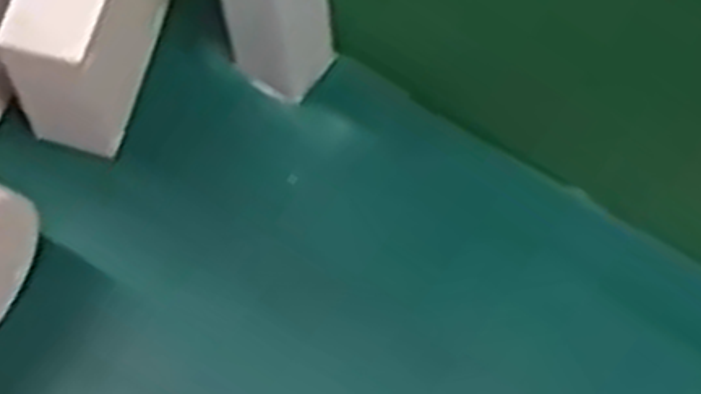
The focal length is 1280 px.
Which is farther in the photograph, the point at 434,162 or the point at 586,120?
the point at 586,120

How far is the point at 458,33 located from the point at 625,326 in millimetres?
253

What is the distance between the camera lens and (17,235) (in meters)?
0.599

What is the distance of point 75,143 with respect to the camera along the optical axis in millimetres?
653

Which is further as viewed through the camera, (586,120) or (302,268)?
(586,120)

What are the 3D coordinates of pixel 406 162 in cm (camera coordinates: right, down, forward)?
(2.9, -1.7, 65.4)

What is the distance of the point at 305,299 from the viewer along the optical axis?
644 millimetres

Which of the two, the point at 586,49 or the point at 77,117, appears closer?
the point at 77,117

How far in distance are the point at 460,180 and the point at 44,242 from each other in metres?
0.208

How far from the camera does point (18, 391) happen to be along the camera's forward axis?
24.63 inches

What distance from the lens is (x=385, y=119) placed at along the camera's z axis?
0.671m

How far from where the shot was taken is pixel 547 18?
814 millimetres

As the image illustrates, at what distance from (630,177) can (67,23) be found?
41.5 centimetres

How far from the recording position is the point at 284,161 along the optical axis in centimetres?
66.3

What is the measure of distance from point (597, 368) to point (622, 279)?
0.154 ft

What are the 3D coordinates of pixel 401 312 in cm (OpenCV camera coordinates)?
(2.6, 5.8, 64.5)

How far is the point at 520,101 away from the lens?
0.837 metres

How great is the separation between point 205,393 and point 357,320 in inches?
3.27

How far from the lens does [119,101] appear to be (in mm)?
648

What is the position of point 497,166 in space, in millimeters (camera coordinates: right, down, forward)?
(74, -16, 646)

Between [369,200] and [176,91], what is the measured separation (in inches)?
4.80
